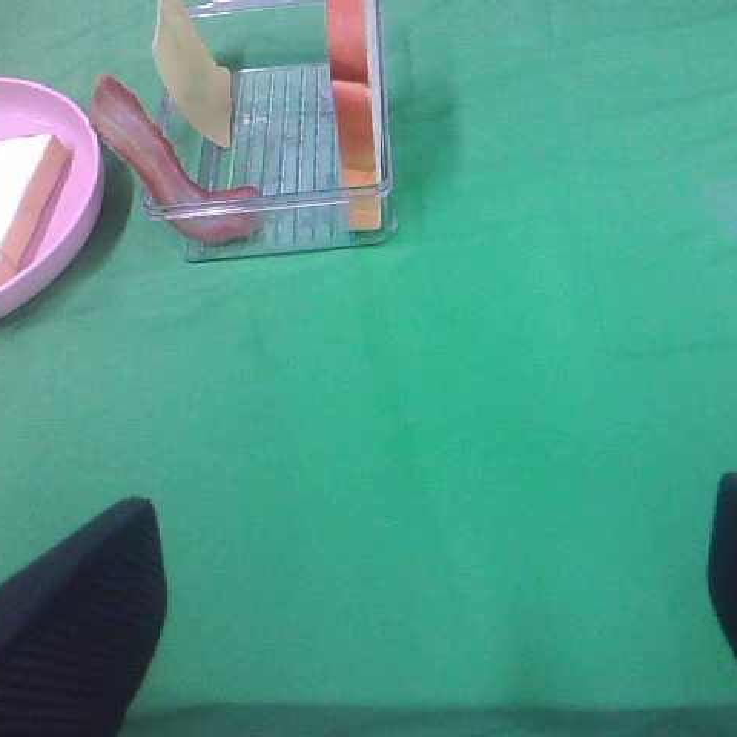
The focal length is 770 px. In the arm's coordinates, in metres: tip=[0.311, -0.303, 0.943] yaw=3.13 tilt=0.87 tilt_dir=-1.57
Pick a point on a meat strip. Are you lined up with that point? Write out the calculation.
Meat strip: at (163, 163)
Going straight down, the gripper lands at: (429, 703)
Error right in the image ≈ -0.138 m
Error up in the image ≈ 0.259 m
Image right, in the arm's axes = (cos(yaw), sin(yaw)) = (cos(3.13), sin(3.13)) = (-1.000, 0.012)
Image up, in the arm's axes = (-sin(yaw), cos(yaw)) = (-0.012, -1.000)
Move = error right × image right + error up × image up = -0.138 × (-1.000, 0.012) + 0.259 × (-0.012, -1.000) = (0.135, -0.261) m
New position = tip + move = (0.311, -0.303) + (0.135, -0.261) = (0.446, -0.564) m
Distance to move = √(0.135² + (-0.261)²) = 0.294 m
Lined up (within 0.02 m)? 0.294 ≥ 0.02, so no
